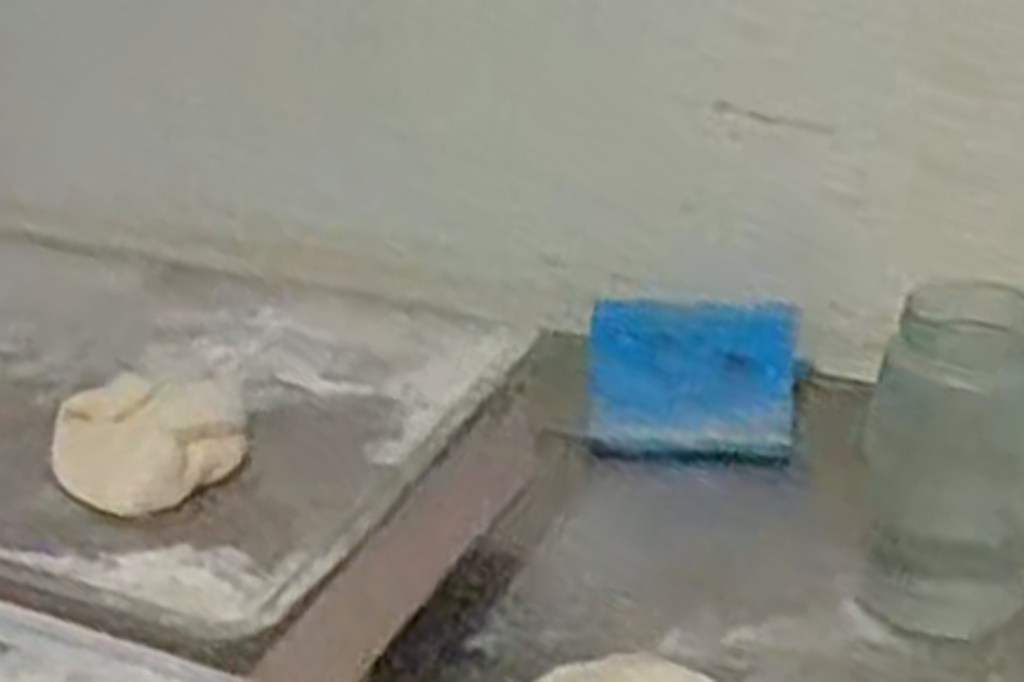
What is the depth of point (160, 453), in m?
0.626
